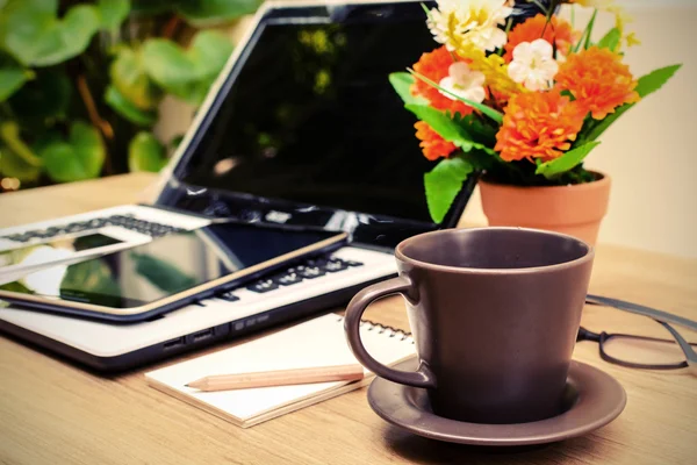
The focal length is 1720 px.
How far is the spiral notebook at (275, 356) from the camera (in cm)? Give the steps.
Edges: (188, 403), (407, 332)
Physical span parallel to the image plane ≈ 12.7 cm
Span in the image = sqrt((407 - 188)^2 + (403 - 332)^2) = 230 px
Distance = focal length * physical span / span in the image = 1720 * 12.7 / 230 = 95.0 cm
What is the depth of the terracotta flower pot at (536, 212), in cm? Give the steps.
Edges: (479, 184), (607, 209)
Physical span parallel to the image plane ≈ 7.9 cm
Span in the image = sqrt((607 - 479)^2 + (209 - 184)^2) = 130 px
Distance = focal length * physical span / span in the image = 1720 * 7.9 / 130 = 104.5 cm
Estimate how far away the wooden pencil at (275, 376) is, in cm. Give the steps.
Edges: (185, 385), (364, 371)
Physical span parallel to the image plane ≈ 9.5 cm
Span in the image = sqrt((364 - 185)^2 + (385 - 371)^2) = 180 px
Distance = focal length * physical span / span in the image = 1720 * 9.5 / 180 = 90.8 cm
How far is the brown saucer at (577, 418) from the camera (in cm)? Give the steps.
Edges: (377, 414), (626, 393)
Physical span parallel to the image plane ≈ 12.2 cm
Span in the image = sqrt((626 - 377)^2 + (414 - 393)^2) = 250 px
Distance = focal length * physical span / span in the image = 1720 * 12.2 / 250 = 83.9 cm
